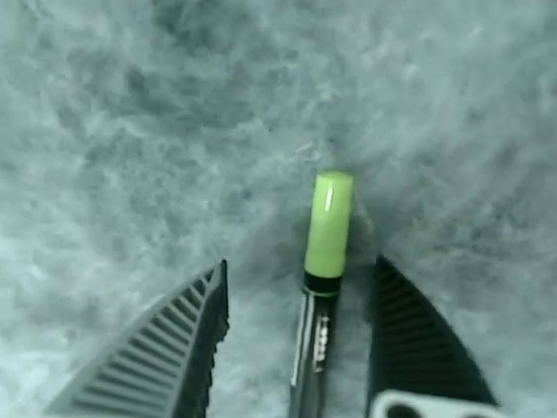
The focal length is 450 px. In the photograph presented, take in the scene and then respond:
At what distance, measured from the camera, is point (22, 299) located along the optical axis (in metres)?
0.137

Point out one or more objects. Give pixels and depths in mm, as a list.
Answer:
- green cap [329, 227]: 117 mm

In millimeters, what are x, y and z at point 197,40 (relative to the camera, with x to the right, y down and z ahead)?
(-20, -42, 112)

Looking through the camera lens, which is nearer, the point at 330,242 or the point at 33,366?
the point at 330,242

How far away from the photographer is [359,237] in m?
0.122

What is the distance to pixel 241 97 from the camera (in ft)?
0.379

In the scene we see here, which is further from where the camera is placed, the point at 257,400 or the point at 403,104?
the point at 257,400

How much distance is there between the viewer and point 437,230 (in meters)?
0.120

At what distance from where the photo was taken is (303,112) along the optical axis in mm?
115

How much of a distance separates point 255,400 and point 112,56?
0.347ft

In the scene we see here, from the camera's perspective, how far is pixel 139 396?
0.272ft

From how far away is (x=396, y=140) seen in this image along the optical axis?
4.53 inches

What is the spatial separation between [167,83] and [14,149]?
0.048 meters

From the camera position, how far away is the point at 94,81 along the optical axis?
0.386 ft

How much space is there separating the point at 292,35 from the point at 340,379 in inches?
3.79

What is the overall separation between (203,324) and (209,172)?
41 millimetres

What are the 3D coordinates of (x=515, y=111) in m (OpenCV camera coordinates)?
(0.058, -0.024, 0.111)
